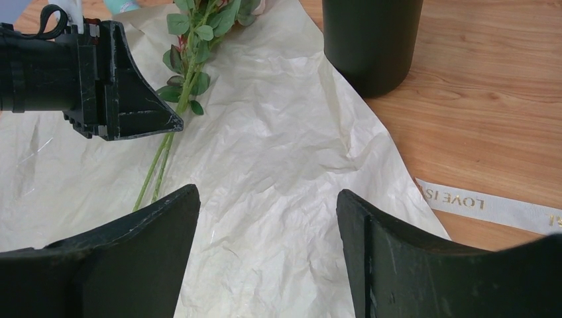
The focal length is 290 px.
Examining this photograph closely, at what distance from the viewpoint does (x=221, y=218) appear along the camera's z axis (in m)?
0.31

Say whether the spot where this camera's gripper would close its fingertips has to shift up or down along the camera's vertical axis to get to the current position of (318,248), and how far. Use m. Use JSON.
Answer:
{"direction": "down", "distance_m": 0.070}

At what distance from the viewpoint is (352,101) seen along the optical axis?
294 millimetres

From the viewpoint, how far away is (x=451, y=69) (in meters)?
0.32

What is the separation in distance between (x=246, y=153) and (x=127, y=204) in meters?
0.16

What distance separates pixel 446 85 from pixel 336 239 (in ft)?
0.69

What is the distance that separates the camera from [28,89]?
0.21 metres

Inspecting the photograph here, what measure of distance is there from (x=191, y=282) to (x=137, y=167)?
0.16m

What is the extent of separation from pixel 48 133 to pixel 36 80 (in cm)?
23.5

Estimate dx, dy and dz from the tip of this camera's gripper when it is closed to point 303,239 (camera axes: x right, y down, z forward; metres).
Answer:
(0.031, 0.063, 0.130)

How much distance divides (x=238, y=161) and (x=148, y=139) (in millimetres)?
136

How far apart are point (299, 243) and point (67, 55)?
0.26 meters

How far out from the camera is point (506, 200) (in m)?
0.26

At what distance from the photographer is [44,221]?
0.37m

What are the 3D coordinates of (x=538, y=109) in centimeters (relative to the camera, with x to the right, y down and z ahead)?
(26.2, -4.8, 28.4)

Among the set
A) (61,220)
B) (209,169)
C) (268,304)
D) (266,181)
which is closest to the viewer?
(268,304)

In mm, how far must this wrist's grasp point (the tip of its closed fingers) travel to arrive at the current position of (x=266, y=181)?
164

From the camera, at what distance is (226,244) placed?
303mm

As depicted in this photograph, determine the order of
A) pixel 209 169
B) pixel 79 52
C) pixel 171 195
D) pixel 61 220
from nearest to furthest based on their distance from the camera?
1. pixel 171 195
2. pixel 79 52
3. pixel 209 169
4. pixel 61 220

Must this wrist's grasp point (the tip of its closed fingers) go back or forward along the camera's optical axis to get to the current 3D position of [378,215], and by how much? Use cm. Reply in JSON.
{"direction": "back", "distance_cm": 4.9}

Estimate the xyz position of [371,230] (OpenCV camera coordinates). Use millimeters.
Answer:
(30, 23, 91)

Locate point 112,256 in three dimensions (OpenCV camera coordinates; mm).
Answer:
(-43, 26, 74)

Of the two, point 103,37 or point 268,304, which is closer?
point 103,37

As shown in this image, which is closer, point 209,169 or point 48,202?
point 209,169

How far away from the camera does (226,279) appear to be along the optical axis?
291mm

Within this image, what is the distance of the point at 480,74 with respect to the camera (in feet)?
1.02
